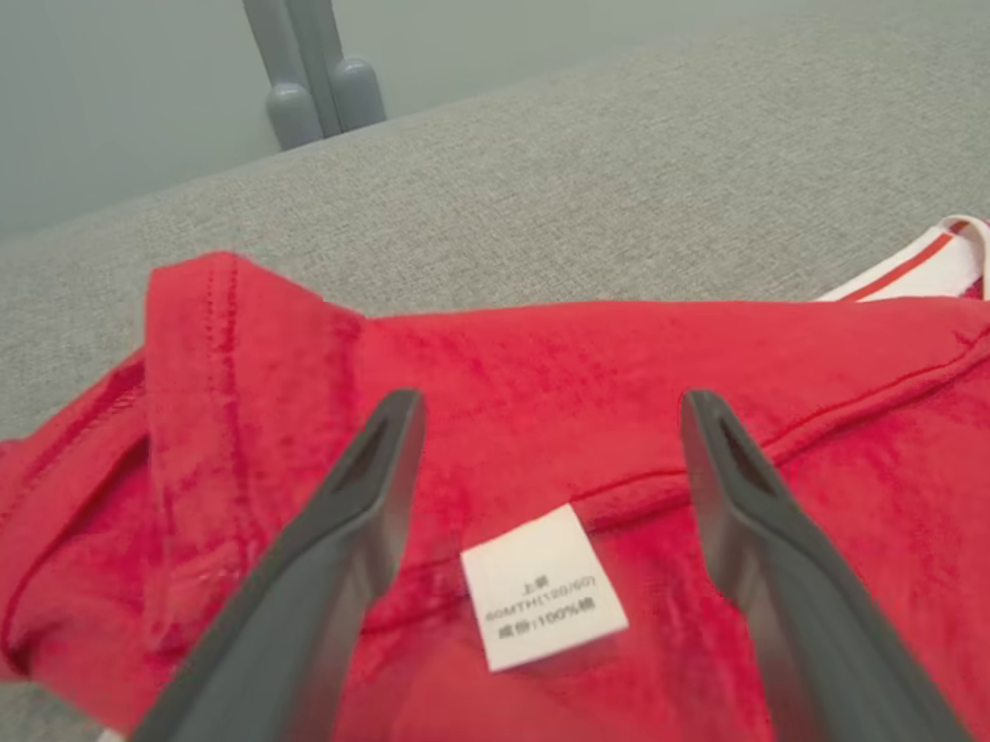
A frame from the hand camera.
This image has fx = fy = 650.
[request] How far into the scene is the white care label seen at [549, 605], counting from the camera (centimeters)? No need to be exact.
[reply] 12 cm
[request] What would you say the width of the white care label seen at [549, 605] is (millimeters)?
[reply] 25 mm
